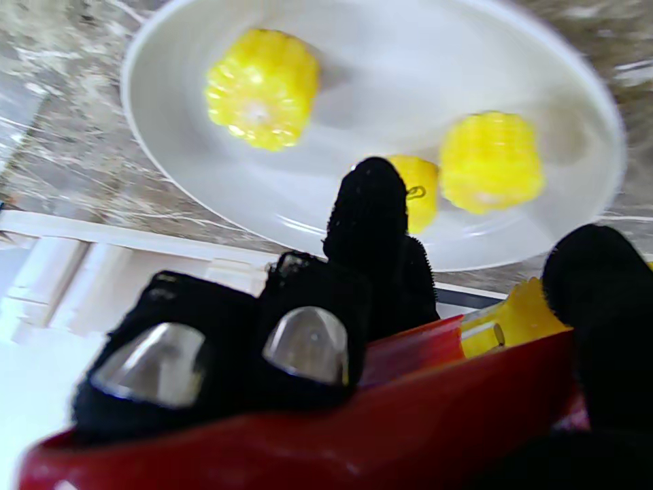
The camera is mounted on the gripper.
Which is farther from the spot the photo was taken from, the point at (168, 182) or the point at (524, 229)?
My answer is the point at (168, 182).
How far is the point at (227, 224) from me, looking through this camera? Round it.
Around 17 inches.
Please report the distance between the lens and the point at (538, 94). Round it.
That's 6 inches.
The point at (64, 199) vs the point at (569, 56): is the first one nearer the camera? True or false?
false
